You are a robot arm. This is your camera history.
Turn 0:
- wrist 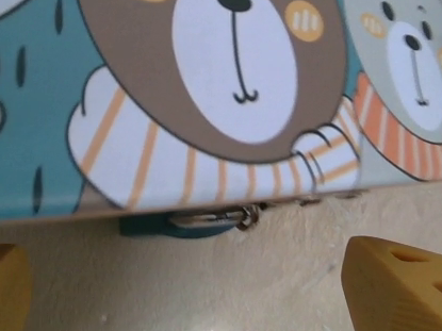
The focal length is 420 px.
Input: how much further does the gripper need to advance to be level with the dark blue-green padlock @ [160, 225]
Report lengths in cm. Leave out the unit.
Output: 3.0
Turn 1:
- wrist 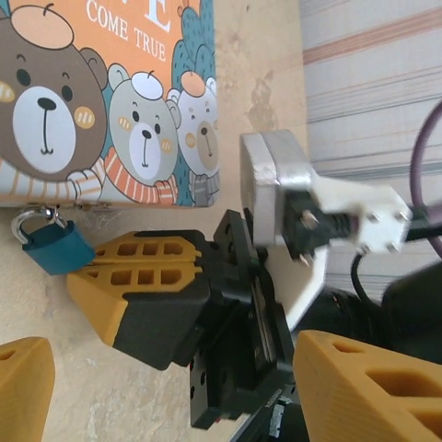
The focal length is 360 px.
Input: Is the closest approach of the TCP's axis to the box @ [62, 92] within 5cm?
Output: Nope
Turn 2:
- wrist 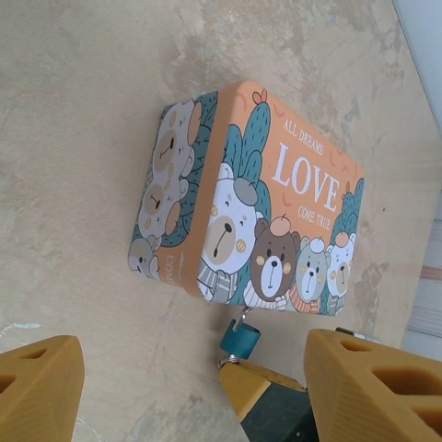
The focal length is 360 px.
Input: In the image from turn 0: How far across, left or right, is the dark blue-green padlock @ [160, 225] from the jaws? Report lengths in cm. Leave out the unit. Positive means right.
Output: -0.8
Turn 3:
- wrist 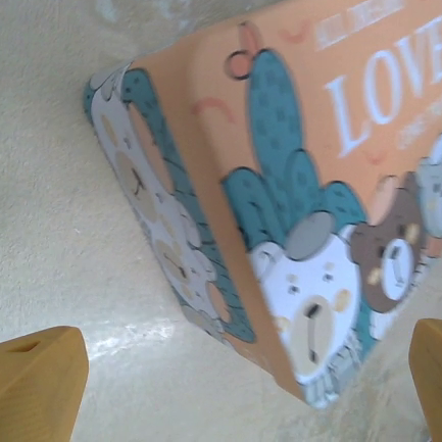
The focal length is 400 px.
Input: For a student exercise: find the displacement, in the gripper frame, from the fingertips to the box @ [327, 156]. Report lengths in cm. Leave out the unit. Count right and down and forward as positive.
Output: 2.3, -2.9, 4.7
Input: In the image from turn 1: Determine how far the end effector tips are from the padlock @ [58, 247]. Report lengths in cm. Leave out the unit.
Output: 8.5
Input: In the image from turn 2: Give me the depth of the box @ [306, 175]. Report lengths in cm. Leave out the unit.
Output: 25.1
